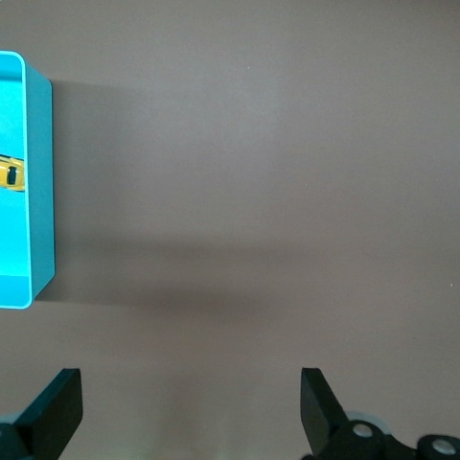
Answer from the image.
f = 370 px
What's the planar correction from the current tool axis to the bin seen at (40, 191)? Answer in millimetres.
Move 225 mm to the left and 90 mm up.
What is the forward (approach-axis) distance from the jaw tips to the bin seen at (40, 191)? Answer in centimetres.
Approx. 34.0 cm.
